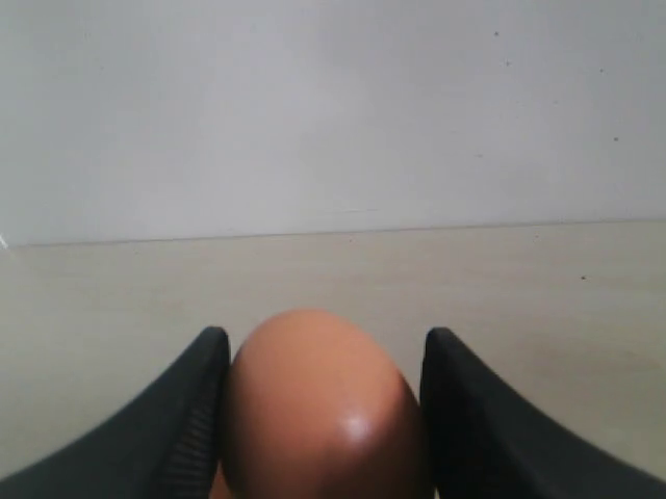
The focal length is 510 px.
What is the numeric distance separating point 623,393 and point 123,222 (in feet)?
1.48

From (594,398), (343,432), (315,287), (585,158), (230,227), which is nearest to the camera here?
(343,432)

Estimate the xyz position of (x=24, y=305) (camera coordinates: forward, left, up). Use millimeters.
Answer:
(461, 273, -69)

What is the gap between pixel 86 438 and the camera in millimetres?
75

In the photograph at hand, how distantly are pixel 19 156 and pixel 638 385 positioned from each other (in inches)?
22.15

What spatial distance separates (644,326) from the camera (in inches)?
8.28

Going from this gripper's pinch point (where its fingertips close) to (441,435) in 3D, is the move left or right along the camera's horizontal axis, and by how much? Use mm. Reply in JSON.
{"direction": "right", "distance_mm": 22}

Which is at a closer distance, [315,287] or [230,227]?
[315,287]

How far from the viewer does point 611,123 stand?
258 mm

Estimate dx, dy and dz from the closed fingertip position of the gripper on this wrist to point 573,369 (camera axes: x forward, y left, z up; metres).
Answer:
(0.083, -0.096, -0.024)

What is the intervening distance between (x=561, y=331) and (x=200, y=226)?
318mm

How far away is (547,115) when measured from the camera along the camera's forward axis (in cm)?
26.9

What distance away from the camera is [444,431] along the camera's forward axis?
98 mm

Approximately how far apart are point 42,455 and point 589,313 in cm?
27.7

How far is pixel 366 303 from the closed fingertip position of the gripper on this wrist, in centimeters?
17.2

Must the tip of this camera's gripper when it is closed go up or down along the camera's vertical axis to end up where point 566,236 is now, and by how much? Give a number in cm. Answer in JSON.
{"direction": "up", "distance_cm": 2.7}

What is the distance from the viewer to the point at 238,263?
0.39 meters

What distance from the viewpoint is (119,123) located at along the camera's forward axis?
0.43m

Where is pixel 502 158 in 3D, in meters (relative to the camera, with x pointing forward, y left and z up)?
(0.293, -0.097, 0.039)

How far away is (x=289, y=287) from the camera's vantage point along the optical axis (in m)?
0.34

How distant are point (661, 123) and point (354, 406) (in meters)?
0.23

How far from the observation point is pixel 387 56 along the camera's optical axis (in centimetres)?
29.0

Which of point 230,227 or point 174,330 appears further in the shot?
point 230,227

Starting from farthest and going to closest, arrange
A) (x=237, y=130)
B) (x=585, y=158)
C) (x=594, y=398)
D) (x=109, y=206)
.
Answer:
(x=109, y=206)
(x=237, y=130)
(x=585, y=158)
(x=594, y=398)

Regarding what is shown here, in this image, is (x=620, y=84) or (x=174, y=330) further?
(x=174, y=330)

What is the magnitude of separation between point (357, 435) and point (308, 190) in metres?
0.29

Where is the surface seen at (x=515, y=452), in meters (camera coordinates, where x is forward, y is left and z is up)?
(0.070, -0.025, -0.030)
